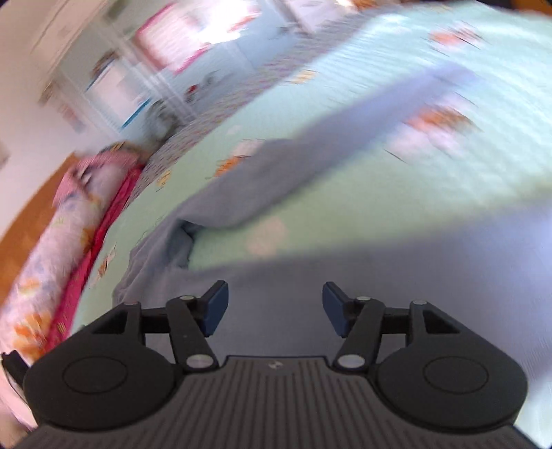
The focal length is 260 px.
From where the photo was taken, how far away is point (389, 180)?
0.765 feet

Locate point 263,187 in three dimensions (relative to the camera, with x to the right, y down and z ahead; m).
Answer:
(-0.021, -0.054, 0.360)

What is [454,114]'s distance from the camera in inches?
8.79

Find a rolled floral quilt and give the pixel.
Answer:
(51, 249)

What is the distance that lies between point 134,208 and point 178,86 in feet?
5.31

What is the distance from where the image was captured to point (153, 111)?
6.593 ft

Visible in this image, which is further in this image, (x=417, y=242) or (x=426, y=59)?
(x=426, y=59)

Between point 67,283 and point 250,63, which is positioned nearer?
point 67,283

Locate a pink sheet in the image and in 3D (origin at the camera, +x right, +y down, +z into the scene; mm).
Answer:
(92, 249), at (-764, 98, 857)

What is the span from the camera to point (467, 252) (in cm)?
13.8

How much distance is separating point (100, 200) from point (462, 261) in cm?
132.0

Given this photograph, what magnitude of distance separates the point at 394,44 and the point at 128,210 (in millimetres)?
1054

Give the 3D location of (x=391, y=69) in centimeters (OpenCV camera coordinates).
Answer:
(20.7, -28.6, 37.6)

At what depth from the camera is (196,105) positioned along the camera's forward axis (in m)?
2.06

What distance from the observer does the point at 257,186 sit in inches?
14.51

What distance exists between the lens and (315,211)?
27.1 centimetres

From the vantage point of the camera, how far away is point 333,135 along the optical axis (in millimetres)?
340

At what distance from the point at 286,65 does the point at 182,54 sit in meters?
1.46
